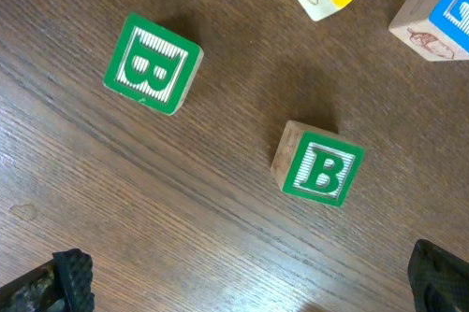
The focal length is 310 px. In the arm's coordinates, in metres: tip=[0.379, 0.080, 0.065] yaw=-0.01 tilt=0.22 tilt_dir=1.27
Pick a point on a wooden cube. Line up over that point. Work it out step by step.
Wooden cube: pixel (322, 2)
Where the gripper would land: (230, 185)
Error right in the picture ≈ 0.037 m
Error up in the picture ≈ 0.088 m
Picture right, in the arm's axes = (cos(yaw), sin(yaw)) = (cos(-0.01), sin(-0.01)) = (1.000, -0.010)
Picture up, in the arm's axes = (-sin(yaw), cos(yaw)) = (0.010, 1.000)
Move = error right * picture right + error up * picture up = 0.037 * (1.000, -0.010) + 0.088 * (0.010, 1.000) = (0.038, 0.088) m
Target = tip + move = (0.379, 0.080) + (0.038, 0.088) = (0.417, 0.168) m
Distance to move = sqrt(0.038^2 + 0.088^2) = 0.096 m
Lined up already (within 0.02 m)? 0.096 >= 0.02, so no
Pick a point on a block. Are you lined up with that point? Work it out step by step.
Block: pixel (156, 58)
Where the gripper would land: (230, 185)
Error right in the picture ≈ -0.031 m
Error up in the picture ≈ 0.065 m
Picture right, in the arm's axes = (cos(yaw), sin(yaw)) = (cos(-0.01), sin(-0.01)) = (1.000, -0.010)
Picture up, in the arm's axes = (-sin(yaw), cos(yaw)) = (0.010, 1.000)
Move = error right * picture right + error up * picture up = -0.031 * (1.000, -0.010) + 0.065 * (0.010, 1.000) = (-0.030, 0.065) m
Target = tip + move = (0.379, 0.080) + (-0.030, 0.065) = (0.349, 0.145) m
Distance to move = sqrt((-0.030)^2 + 0.065^2) = 0.072 m
Lined up (within 0.02 m)? 0.072 >= 0.02, so no
